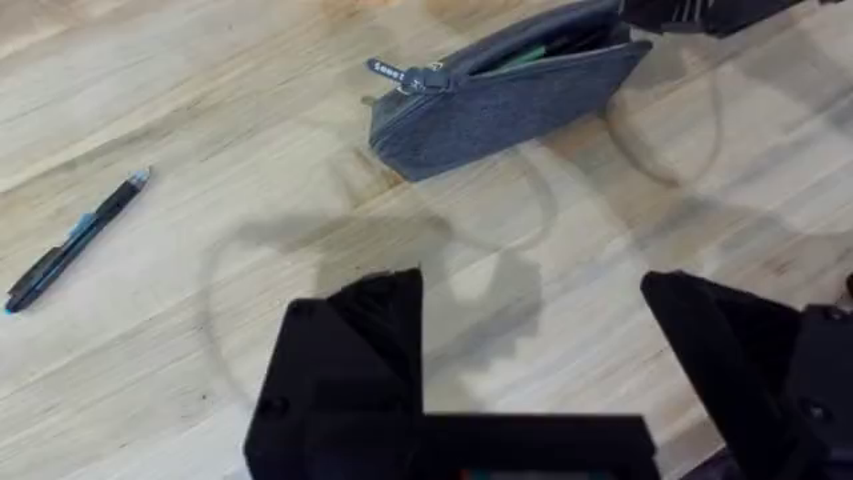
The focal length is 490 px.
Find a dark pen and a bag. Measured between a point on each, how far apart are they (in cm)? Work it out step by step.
Dark pen: pixel (60, 255), depth ≈ 36.7 cm
Bag: pixel (540, 74), depth ≈ 34.8 cm
Difference across the image ≈ 38.1 cm
Depth difference = 36.7 - 34.8 = 1.9 cm
Total distance = √(difference across the image² + depth difference²) = √(38.1² + 1.9²) = 38.1 cm
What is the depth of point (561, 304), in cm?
43.3
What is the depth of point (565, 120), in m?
0.414
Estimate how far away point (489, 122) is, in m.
0.363
